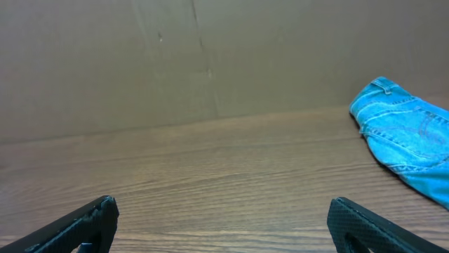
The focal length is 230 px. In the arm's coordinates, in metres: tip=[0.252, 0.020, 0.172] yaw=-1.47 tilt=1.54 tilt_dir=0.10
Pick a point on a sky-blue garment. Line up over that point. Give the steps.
Sky-blue garment: pixel (403, 123)
Where the gripper would land: below the image
Error right in the image ~ 0.297 m
Error up in the image ~ 0.294 m
Image right, in the arm's axes = (cos(yaw), sin(yaw)) = (cos(-1.47), sin(-1.47)) = (0.101, -0.995)
Image up, in the arm's axes = (-sin(yaw), cos(yaw)) = (0.995, 0.101)
Move = error right * image right + error up * image up = 0.297 * (0.101, -0.995) + 0.294 * (0.995, 0.101) = (0.323, -0.266) m
Target = tip + move = (0.252, 0.020) + (0.323, -0.266) = (0.575, -0.246) m
Length of the move = sqrt(0.323**2 + (-0.266)**2) = 0.418 m
Lined up to begin with (within 0.02 m)? 0.418 >= 0.02, so no
